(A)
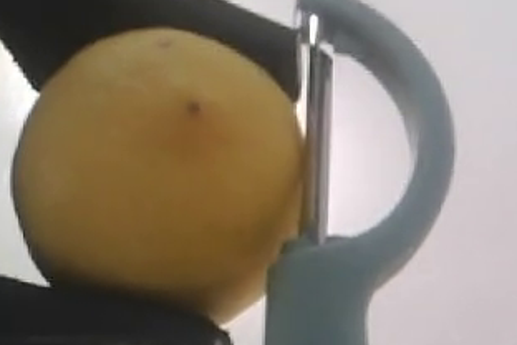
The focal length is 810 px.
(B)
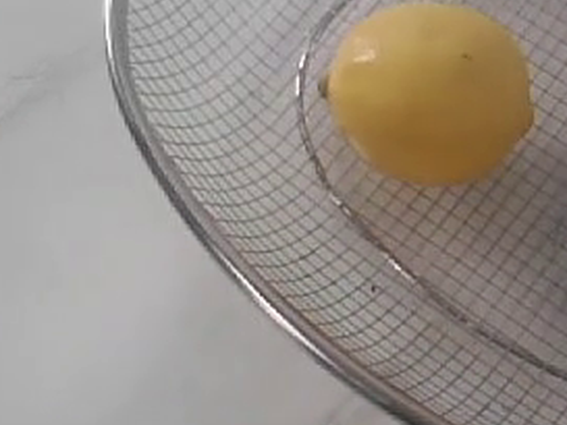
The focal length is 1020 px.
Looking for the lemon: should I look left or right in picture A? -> left
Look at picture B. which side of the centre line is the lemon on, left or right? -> right
